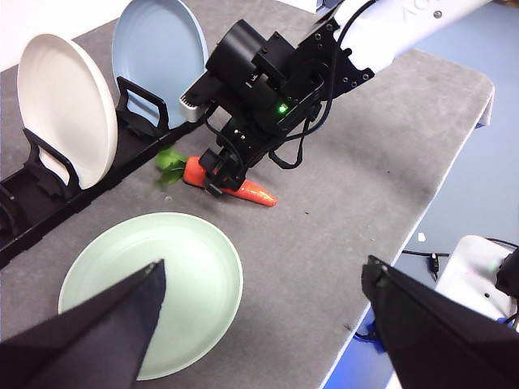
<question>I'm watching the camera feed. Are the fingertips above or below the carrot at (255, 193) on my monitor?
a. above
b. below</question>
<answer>b</answer>
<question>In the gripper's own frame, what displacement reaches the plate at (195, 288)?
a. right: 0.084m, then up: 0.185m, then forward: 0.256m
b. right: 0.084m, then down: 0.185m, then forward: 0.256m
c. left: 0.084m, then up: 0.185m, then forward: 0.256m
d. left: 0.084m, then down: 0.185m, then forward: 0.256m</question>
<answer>d</answer>
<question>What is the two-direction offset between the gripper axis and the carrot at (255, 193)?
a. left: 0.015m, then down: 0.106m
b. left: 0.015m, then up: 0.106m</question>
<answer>a</answer>
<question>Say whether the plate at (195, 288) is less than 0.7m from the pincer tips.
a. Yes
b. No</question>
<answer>a</answer>
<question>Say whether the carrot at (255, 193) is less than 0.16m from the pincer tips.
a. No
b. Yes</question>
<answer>a</answer>
